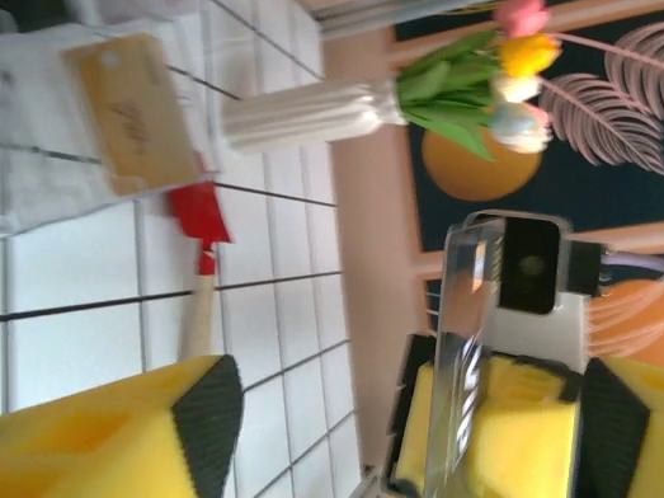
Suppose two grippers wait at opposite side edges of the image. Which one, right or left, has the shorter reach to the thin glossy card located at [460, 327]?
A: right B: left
A: right
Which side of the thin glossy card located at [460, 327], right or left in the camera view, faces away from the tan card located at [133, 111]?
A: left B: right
B: right
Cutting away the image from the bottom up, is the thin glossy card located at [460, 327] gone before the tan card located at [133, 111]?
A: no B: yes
B: yes
